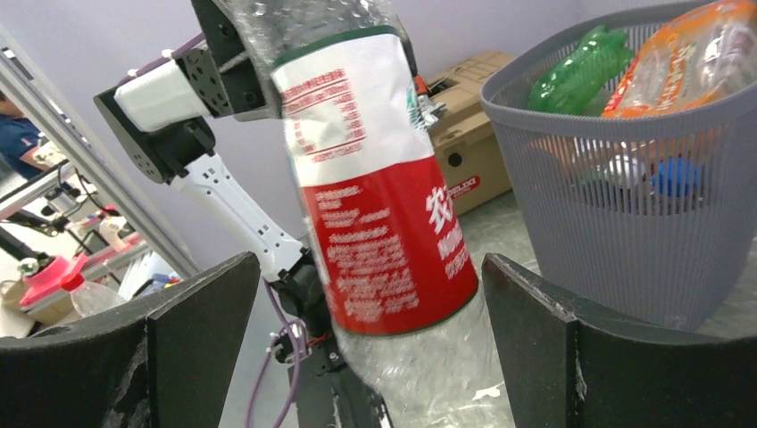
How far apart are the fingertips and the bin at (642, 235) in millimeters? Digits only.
318
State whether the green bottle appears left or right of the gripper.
right
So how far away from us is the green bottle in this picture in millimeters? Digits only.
445
